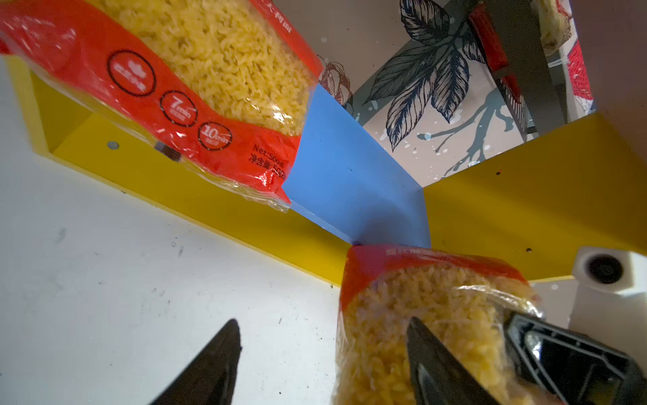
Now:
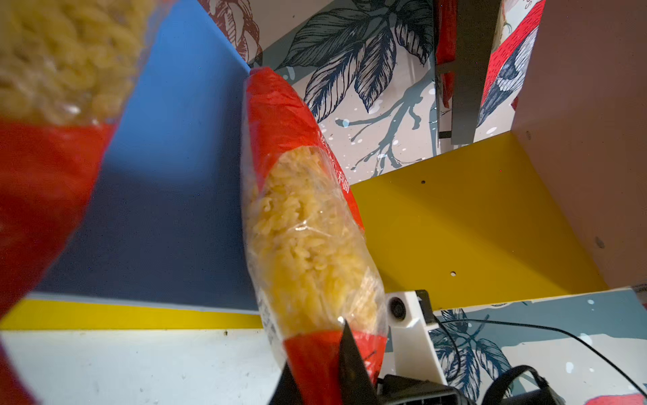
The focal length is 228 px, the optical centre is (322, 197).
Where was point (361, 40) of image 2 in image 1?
[431, 66]
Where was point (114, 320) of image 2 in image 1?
[277, 254]
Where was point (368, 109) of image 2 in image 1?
[449, 120]
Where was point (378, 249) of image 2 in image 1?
[454, 235]
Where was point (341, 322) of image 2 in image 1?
moved
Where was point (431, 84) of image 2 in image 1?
hidden
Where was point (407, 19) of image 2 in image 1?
[473, 38]
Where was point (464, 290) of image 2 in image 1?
[541, 265]
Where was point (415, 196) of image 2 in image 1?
[490, 187]
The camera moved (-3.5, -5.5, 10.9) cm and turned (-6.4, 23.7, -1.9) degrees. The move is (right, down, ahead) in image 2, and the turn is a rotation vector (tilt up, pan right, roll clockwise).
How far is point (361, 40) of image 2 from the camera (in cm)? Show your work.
Match in image 1: (431, 66)
Lens distortion: small, but non-square pixels can throw off triangulation
Depth by eye ≈ 41.2 cm
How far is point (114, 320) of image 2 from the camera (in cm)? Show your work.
Match in image 1: (277, 254)
Lens distortion: small, but non-square pixels can throw off triangulation
Depth by eye ≈ 18.6 cm
